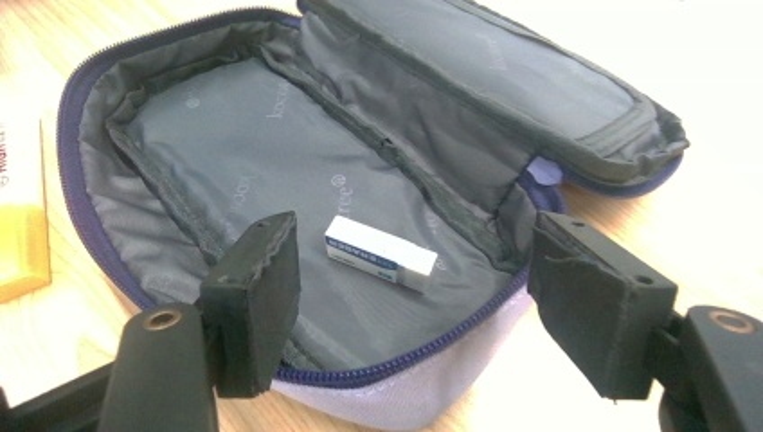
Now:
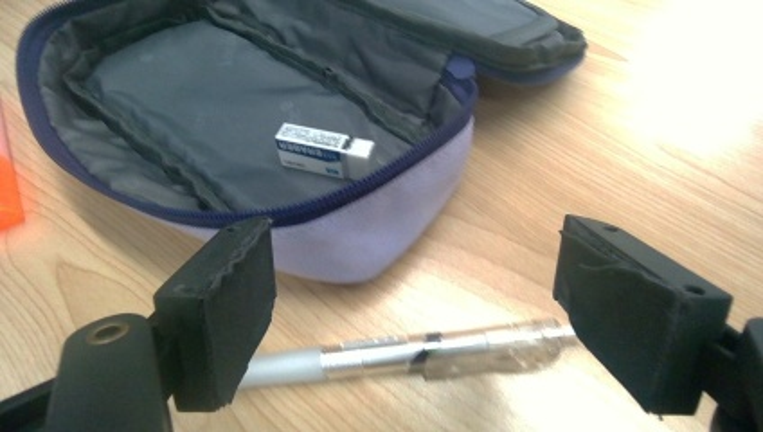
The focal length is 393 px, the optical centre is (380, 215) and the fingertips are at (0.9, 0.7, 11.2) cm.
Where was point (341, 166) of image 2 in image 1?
[395, 274]
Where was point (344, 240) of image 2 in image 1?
[397, 399]
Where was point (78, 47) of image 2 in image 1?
[124, 90]
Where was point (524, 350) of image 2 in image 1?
out of view
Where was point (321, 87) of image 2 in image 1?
[377, 157]
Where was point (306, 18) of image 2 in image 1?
[367, 75]
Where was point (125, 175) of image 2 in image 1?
[158, 264]
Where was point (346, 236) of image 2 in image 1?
[401, 396]
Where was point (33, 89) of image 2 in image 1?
[72, 146]
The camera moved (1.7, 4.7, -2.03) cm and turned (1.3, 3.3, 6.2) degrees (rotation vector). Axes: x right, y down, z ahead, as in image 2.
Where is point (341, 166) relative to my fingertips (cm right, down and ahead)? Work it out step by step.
Match in image 1: (395, 274)
Lens distortion: small
With the camera's turn undone = (395, 274) rotated by (-1.3, -3.3, -6.2) degrees = (379, 282)
Parallax in y = 282 − 166 = 116 px
Pixels from centre = 282 − 215 = 67 px
Depth = (focal length × move down − pixels from centre × move ahead) / parallax = (393 × 4.7 − 67 × (-2.03)) / 116 = (1847.1 − (-136.01)) / 116 = 1983.11 / 116 = 17.1 cm
Right of the camera = (x − centre x) × depth / focal length = (341 − 380) × 17.1 / 393 = -1.7 cm
Down from the camera = (y − centre y) × depth / focal length = (166 − 215) × 17.1 / 393 = -2.1 cm
From the fingertips = (right, down, depth) − fingertips = (-1.7, -2.1, 17.1) − (0.9, 0.7, 11.2) = (-2.6, -2.8, 5.9) cm
Would the fingertips close on that exact spot? no
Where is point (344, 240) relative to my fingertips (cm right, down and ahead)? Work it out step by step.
Match in image 1: (397, 399)
Lens distortion: small
With the camera's turn undone = (397, 399) rotated by (-1.3, -3.3, -6.2) degrees = (395, 408)
Parallax in y = 408 − 240 = 168 px
Pixels from centre = 408 − 215 = 193 px
Depth = (focal length × move down − pixels from centre × move ahead) / parallax = (393 × 4.7 − 193 × (-2.03)) / 168 = (1847.1 − (-391.79)) / 168 = 2238.89 / 168 = 13.3 cm
Right of the camera = (x − centre x) × depth / focal length = (344 − 380) × 13.3 / 393 = -1.2 cm
Down from the camera = (y − centre y) × depth / focal length = (240 − 215) × 13.3 / 393 = 0.8 cm
From the fingertips = (right, down, depth) − fingertips = (-1.2, 0.8, 13.3) − (0.9, 0.7, 11.2) = (-2.1, 0.1, 2.1) cm
Would the fingertips close on that exact spot? no
